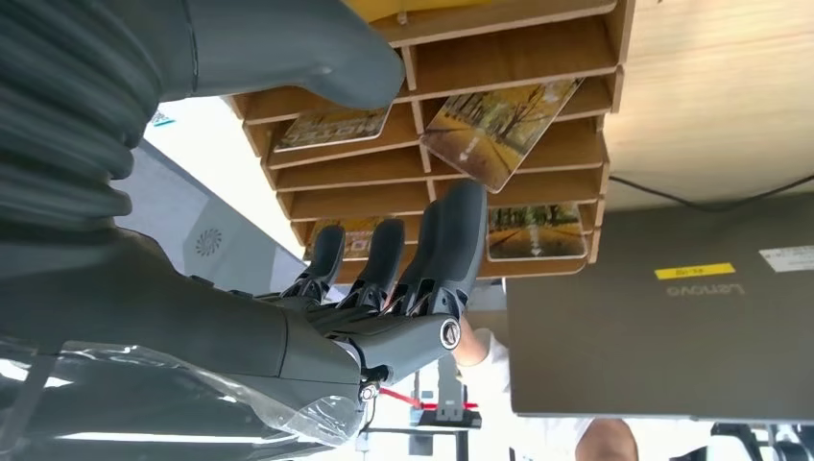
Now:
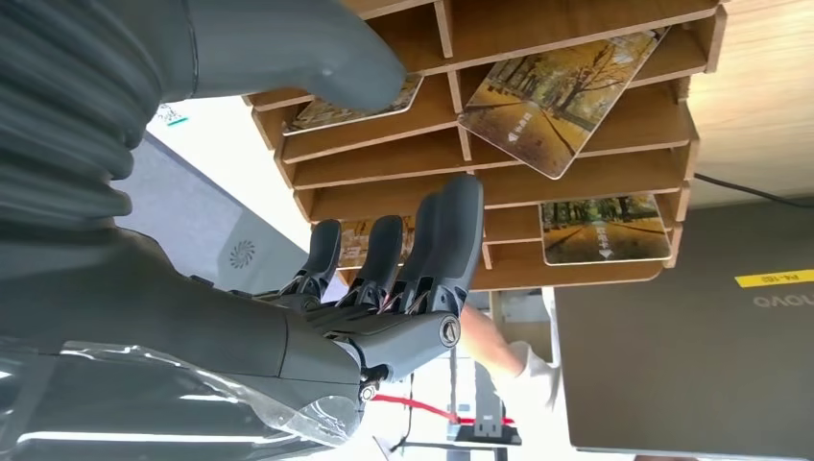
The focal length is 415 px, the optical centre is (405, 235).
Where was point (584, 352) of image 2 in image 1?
[527, 334]
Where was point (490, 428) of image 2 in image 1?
[452, 413]
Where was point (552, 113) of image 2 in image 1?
[495, 139]
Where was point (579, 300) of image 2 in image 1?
[526, 289]
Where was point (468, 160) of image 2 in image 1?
[428, 172]
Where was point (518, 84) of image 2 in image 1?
[469, 112]
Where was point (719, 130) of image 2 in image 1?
[644, 145]
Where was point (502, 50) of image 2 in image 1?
[456, 87]
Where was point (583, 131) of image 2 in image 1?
[518, 154]
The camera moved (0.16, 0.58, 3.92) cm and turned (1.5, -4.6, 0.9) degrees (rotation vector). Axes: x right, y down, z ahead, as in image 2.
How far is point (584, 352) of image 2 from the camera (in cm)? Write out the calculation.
Same point in image 1: (527, 334)
Lens distortion: small
Corrected for the turn = (527, 334) rotated by (-1.5, 4.6, -0.9) degrees = (567, 346)
Parallax in x = 567 - 584 = -17 px
Pixels from centre = 567 - 405 = 162 px
Depth = (focal length × move right - pixels from centre × move ahead) / parallax = (415 × 0.16 - 162 × 3.92) / (-17) = (66.4 - 635.04) / (-17) = -568.64 / (-17) = 33.4 cm
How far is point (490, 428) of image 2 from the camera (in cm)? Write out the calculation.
Same point in image 1: (452, 413)
Lens distortion: small
Corrected for the turn = (452, 413) rotated by (-1.5, 4.6, -0.9) degrees = (490, 427)
Parallax in y = 427 - 428 = -1 px, too small to triangulate
Estimated depth ≈ 316.9 cm
